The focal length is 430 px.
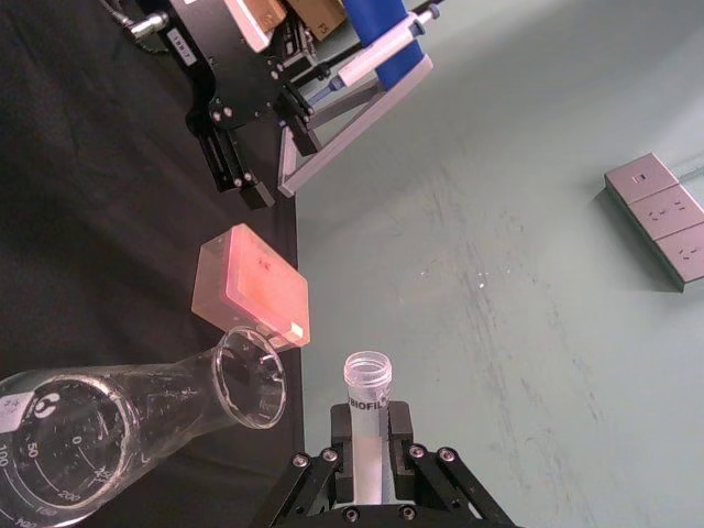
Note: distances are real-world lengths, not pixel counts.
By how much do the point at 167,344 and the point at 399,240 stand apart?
0.706m

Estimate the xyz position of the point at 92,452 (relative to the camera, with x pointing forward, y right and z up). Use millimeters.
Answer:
(187, -112, -82)

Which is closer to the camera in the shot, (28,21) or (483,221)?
(28,21)

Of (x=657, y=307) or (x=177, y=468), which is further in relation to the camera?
(x=657, y=307)

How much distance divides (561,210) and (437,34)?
79.2 cm

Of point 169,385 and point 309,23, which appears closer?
point 169,385

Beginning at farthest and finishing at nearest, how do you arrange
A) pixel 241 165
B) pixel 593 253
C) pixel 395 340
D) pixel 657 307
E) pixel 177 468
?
1. pixel 395 340
2. pixel 593 253
3. pixel 657 307
4. pixel 177 468
5. pixel 241 165

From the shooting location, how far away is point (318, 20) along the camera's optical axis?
1.533 metres

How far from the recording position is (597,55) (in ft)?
3.253

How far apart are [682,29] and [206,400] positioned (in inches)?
47.43

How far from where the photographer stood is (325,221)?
1153 millimetres

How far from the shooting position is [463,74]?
1178mm

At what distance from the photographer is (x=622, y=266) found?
731 mm

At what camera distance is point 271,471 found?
0.397m

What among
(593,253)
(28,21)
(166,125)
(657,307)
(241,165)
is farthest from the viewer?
(593,253)

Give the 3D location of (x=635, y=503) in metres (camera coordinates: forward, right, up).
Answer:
(0.571, 0.378, -0.317)

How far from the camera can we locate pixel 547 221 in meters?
0.842

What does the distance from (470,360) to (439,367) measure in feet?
0.191

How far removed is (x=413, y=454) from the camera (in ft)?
0.444

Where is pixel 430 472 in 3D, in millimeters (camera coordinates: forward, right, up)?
(127, 23, -61)

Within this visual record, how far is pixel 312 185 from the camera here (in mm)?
1259

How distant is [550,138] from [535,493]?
27.70 inches

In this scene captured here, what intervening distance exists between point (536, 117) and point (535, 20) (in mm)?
370
